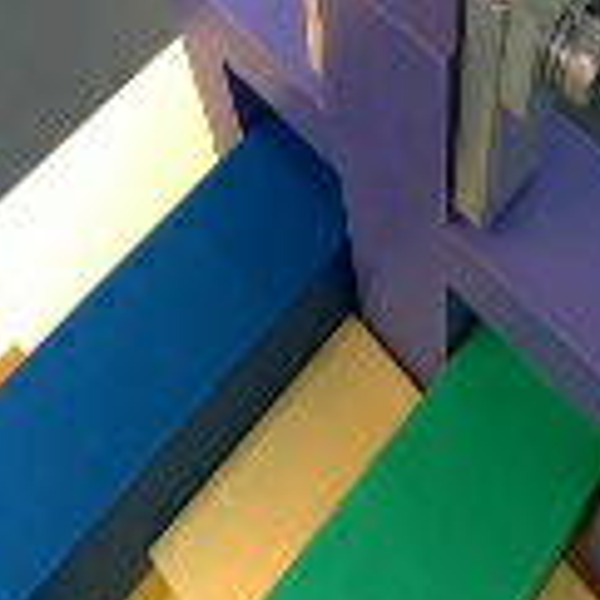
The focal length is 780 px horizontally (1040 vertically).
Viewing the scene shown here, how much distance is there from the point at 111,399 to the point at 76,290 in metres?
0.05

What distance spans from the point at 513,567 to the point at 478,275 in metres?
0.05

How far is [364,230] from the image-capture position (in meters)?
0.18

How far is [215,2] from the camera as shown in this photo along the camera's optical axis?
0.582 feet

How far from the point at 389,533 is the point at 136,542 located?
0.07 meters

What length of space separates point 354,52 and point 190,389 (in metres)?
0.07

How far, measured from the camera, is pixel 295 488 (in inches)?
7.67

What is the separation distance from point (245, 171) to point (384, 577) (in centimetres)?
8.6

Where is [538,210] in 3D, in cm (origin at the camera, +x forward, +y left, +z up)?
(14.4, -4.5, 1.3)

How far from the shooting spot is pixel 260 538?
7.54 inches

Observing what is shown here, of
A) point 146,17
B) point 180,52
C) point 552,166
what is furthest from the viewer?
point 146,17

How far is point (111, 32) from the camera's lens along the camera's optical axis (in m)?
0.34

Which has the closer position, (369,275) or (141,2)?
(369,275)

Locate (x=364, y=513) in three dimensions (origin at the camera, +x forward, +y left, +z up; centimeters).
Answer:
(16.3, -1.4, -3.4)

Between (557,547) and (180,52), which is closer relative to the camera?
(557,547)

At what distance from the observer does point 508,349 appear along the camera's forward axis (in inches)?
6.80

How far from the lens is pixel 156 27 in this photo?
33.7 centimetres

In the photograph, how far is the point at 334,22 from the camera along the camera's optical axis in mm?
139

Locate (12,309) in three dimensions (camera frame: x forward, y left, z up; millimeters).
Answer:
(228, 81, -2)

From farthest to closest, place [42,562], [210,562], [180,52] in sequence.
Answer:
[180,52] → [210,562] → [42,562]

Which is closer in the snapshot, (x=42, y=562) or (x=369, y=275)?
(x=42, y=562)

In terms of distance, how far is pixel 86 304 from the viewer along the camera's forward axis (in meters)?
0.19

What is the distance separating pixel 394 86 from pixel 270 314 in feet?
0.21
